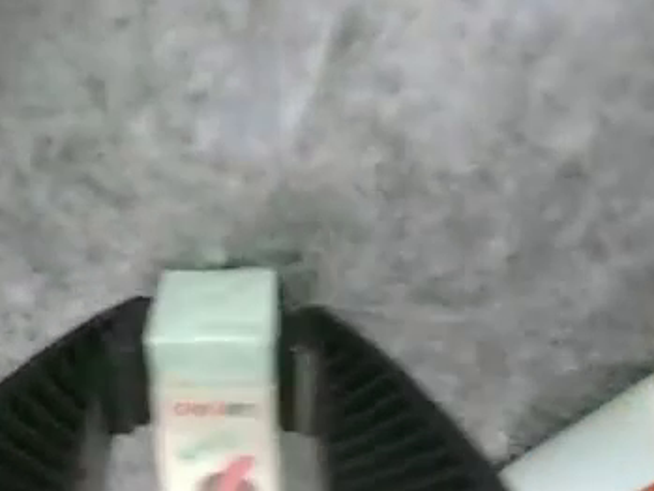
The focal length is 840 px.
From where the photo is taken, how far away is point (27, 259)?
0.393 feet

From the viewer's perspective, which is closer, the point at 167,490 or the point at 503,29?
the point at 503,29

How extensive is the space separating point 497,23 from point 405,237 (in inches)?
1.26

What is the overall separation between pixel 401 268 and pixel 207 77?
1.57 inches

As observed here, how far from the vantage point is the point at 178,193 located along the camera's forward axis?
0.116 metres

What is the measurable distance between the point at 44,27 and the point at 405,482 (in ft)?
0.229

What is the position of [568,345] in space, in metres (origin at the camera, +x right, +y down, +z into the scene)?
(0.036, 0.015, 0.133)

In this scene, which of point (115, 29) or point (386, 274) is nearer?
point (115, 29)

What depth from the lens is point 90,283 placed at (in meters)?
0.123

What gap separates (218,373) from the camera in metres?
0.116

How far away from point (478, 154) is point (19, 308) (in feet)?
0.231

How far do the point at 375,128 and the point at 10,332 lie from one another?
63 mm

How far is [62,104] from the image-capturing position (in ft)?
0.357

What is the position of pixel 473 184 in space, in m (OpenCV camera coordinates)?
(0.020, -0.008, 0.119)

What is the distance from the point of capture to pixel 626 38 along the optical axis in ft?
0.360

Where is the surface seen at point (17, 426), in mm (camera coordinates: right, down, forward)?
(-37, 22, 99)

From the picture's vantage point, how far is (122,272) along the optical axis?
0.399ft

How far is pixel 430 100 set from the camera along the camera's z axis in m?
0.112

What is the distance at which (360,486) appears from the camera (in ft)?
0.311

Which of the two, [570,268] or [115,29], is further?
[570,268]

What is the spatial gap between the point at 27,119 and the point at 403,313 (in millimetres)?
61
